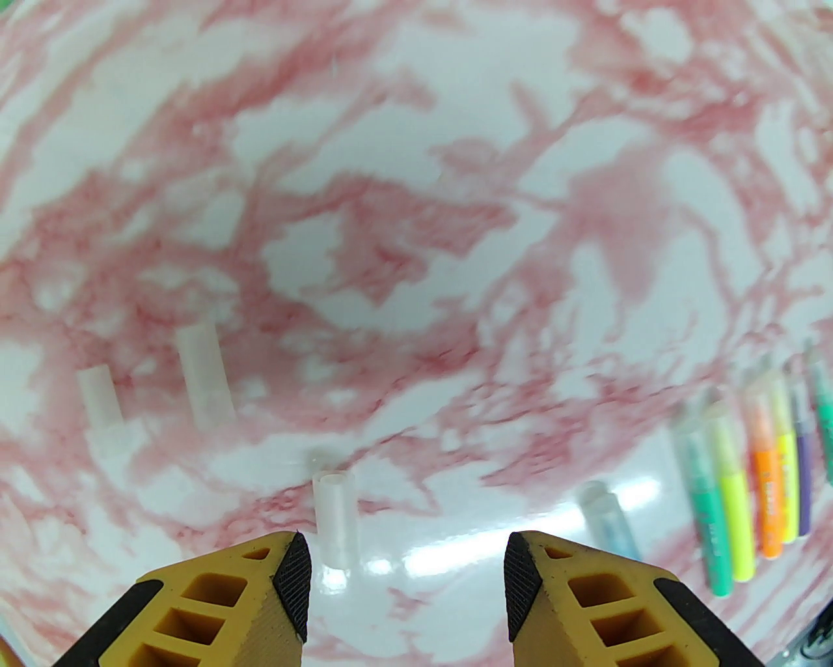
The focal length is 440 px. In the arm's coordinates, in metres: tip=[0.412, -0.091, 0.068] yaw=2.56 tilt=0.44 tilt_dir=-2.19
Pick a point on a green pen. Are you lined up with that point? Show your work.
Green pen: at (690, 441)
Going straight down, the gripper lands at: (379, 457)
Error right in the picture ≈ 0.139 m
Error up in the picture ≈ -0.003 m
Picture right, in the arm's axes = (cos(yaw), sin(yaw)) = (cos(2.56), sin(2.56)) = (-0.836, 0.549)
Picture up, in the arm's axes = (-sin(yaw), cos(yaw)) = (-0.549, -0.836)
Move = error right × picture right + error up × picture up = 0.139 × (-0.836, 0.549) + (-0.003) × (-0.549, -0.836) = (-0.115, 0.079) m
Goal = tip + move = (0.412, -0.091) + (-0.115, 0.079) = (0.297, -0.012) m
Distance to move = √((-0.115)² + 0.079²) = 0.140 m
Lined up (within 0.02 m)? 0.140 ≥ 0.02, so no
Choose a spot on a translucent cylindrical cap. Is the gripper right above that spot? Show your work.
Translucent cylindrical cap: at (334, 487)
Going straight down, the gripper lands at: (379, 457)
Error right in the picture ≈ -0.017 m
Error up in the picture ≈ -0.012 m
Picture right, in the arm's axes = (cos(yaw), sin(yaw)) = (cos(2.56), sin(2.56)) = (-0.836, 0.549)
Picture up, in the arm's axes = (-sin(yaw), cos(yaw)) = (-0.549, -0.836)
Move = error right × picture right + error up × picture up = -0.017 × (-0.836, 0.549) + (-0.012) × (-0.549, -0.836) = (0.021, 0.001) m
Goal = tip + move = (0.412, -0.091) + (0.021, 0.001) = (0.433, -0.090) m
Distance to move = √(0.021² + 0.001²) = 0.021 m
Lined up (within 0.02 m)? 0.021 ≥ 0.02, so no
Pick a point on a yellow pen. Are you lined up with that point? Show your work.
Yellow pen: at (718, 420)
Going straight down, the gripper lands at: (379, 457)
Error right in the picture ≈ 0.157 m
Error up in the picture ≈ 0.005 m
Picture right, in the arm's axes = (cos(yaw), sin(yaw)) = (cos(2.56), sin(2.56)) = (-0.836, 0.549)
Picture up, in the arm's axes = (-sin(yaw), cos(yaw)) = (-0.549, -0.836)
Move = error right × picture right + error up × picture up = 0.157 × (-0.836, 0.549) + 0.005 × (-0.549, -0.836) = (-0.134, 0.082) m
Goal = tip + move = (0.412, -0.091) + (-0.134, 0.082) = (0.278, -0.009) m
Distance to move = √((-0.134)² + 0.082²) = 0.157 m
Lined up (within 0.02 m)? 0.157 ≥ 0.02, so no
